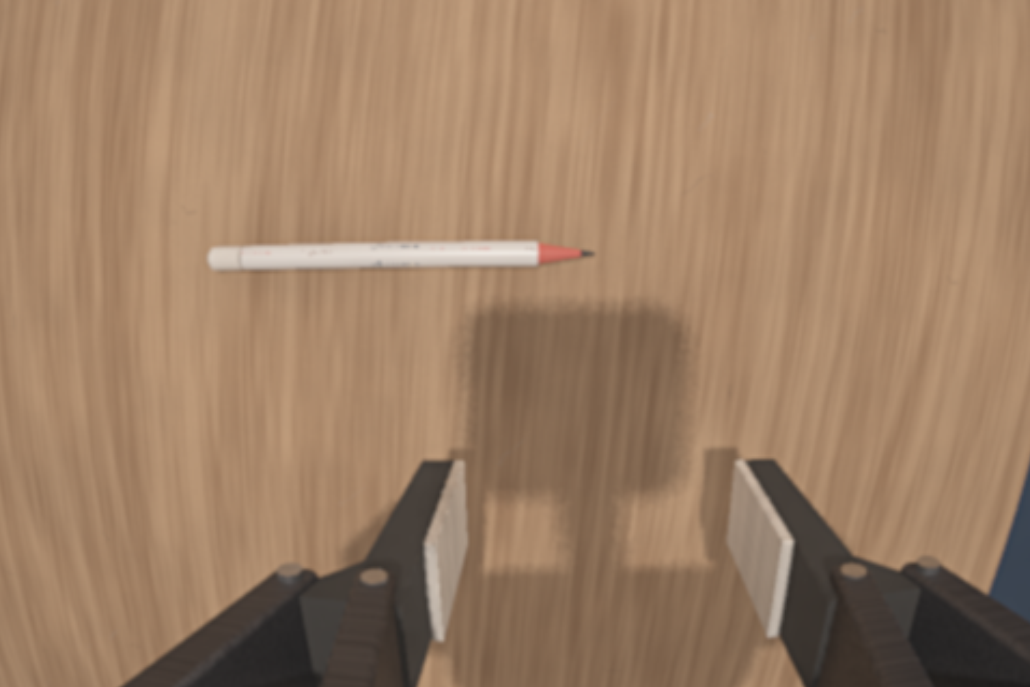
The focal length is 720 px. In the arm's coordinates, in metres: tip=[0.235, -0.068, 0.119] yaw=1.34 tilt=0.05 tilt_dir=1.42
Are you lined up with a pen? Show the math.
Pen: at (391, 255)
Where the gripper would land: (583, 430)
Gap right in the picture ≈ -0.058 m
Gap up in the picture ≈ 0.057 m
Picture right, in the arm's axes = (cos(yaw), sin(yaw)) = (cos(1.34), sin(1.34)) = (0.229, 0.973)
Picture up, in the arm's axes = (-sin(yaw), cos(yaw)) = (-0.973, 0.229)
Move = gap right × picture right + gap up × picture up = -0.058 × (0.229, 0.973) + 0.057 × (-0.973, 0.229) = (-0.069, -0.043) m
Target = tip + move = (0.235, -0.068) + (-0.069, -0.043) = (0.166, -0.111) m
Length of the move = √((-0.069)² + (-0.043)²) = 0.081 m
Lined up (within 0.02 m)? 0.081 ≥ 0.02, so no
